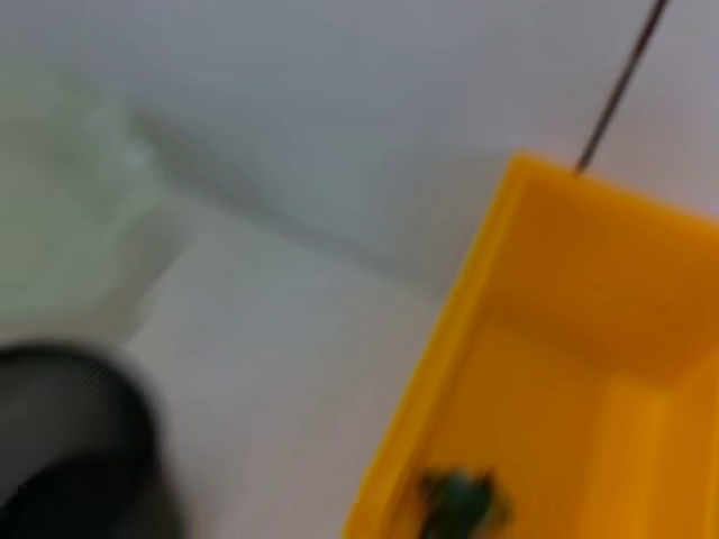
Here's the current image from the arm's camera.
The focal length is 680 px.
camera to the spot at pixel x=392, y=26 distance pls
11.6 inches.
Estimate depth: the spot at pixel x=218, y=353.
14.3 inches.
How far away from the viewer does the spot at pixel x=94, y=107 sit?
15.3 inches.
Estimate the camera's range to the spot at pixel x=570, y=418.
14.4 inches.
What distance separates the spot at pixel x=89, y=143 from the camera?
15.4 inches.
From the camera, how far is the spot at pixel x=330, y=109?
13.4 inches.
